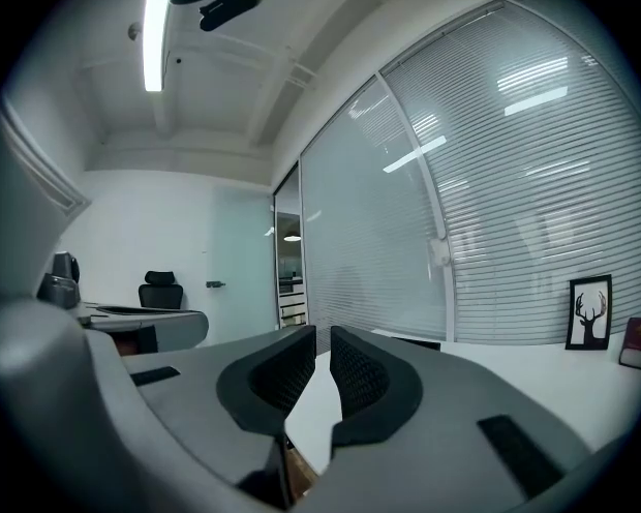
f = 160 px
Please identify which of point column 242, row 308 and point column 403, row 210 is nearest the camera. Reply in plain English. Point column 403, row 210 sits closer.
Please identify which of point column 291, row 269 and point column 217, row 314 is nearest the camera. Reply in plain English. Point column 217, row 314 sits closer.
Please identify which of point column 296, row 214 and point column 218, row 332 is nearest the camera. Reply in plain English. Point column 218, row 332 sits closer.
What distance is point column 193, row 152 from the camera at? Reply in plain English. Depth: 1.83 metres.
